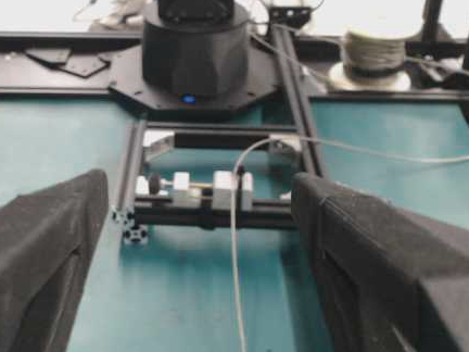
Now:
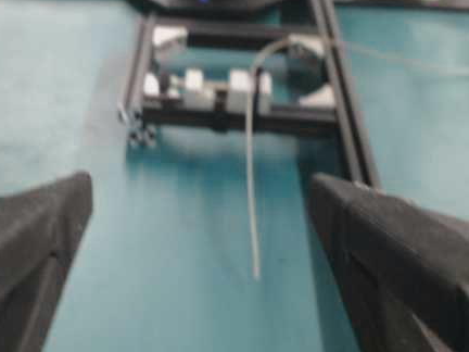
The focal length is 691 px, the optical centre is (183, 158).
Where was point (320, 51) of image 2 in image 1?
[298, 146]
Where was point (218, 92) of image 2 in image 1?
[204, 191]
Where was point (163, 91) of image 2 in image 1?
[153, 192]
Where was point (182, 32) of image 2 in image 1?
[170, 132]
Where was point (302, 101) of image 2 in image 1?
[282, 196]
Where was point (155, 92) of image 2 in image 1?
[146, 193]
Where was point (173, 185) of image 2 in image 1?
[164, 280]
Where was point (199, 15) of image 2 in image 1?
[185, 116]
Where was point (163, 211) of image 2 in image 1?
[155, 305]
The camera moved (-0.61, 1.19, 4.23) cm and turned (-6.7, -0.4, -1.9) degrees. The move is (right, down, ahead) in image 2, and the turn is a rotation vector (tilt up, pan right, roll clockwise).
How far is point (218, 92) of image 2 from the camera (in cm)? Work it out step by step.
In image 1: (204, 191)
Lens distortion: small
Corrected for the turn = (204, 191) rotated by (6.7, 0.4, 1.9) degrees = (209, 111)
Shift in y = 111 - 92 = 19 px
Pixels from centre = 111 - 158 = -47 px
Depth = (focal length * move down - pixels from centre * move ahead) / shift = (691 * 1.19 - (-47) * 4.23) / 19 = (822.29 - (-198.81)) / 19 = 1021.1 / 19 = 53.7 cm
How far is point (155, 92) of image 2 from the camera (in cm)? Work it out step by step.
In image 1: (146, 193)
Lens distortion: small
Corrected for the turn = (146, 193) rotated by (6.7, 0.4, 1.9) degrees = (151, 111)
Shift in y = 111 - 92 = 19 px
Pixels from centre = 111 - 158 = -47 px
Depth = (focal length * move down - pixels from centre * move ahead) / shift = (691 * 1.19 - (-47) * 4.23) / 19 = (822.29 - (-198.81)) / 19 = 1021.1 / 19 = 53.7 cm
